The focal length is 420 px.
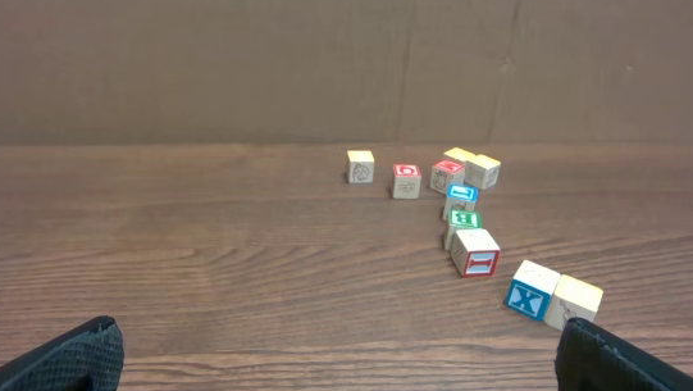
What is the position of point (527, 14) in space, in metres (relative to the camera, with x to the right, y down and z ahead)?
(0.243, -0.243, 0.563)

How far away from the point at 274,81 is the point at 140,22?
18.2cm

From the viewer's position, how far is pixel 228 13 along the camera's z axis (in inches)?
20.44

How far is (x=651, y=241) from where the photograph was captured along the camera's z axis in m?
0.435

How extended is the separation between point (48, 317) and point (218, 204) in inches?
7.56

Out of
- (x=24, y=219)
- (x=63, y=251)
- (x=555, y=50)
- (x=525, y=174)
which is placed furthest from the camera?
(x=555, y=50)

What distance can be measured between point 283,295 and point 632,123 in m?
0.636

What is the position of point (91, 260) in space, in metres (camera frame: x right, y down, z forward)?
(-0.231, 0.059, 0.367)

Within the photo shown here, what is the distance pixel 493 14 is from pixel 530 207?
0.870 ft

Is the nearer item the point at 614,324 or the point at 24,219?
the point at 614,324

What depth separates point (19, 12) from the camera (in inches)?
19.38

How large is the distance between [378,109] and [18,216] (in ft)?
1.495

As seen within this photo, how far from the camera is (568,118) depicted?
65.2 centimetres

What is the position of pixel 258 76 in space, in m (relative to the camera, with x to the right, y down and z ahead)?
(-0.121, -0.163, 0.563)

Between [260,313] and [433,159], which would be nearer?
[260,313]

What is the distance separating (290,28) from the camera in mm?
536

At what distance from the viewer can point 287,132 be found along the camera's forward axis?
61.1cm

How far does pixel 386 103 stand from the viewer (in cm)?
60.3

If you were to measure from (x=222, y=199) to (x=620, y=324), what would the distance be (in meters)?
0.395

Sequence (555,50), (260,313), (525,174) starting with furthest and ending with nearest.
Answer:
(555,50) > (525,174) > (260,313)

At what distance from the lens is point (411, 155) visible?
0.595 metres

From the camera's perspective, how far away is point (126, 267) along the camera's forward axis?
36.2 centimetres

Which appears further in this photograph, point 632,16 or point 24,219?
point 632,16
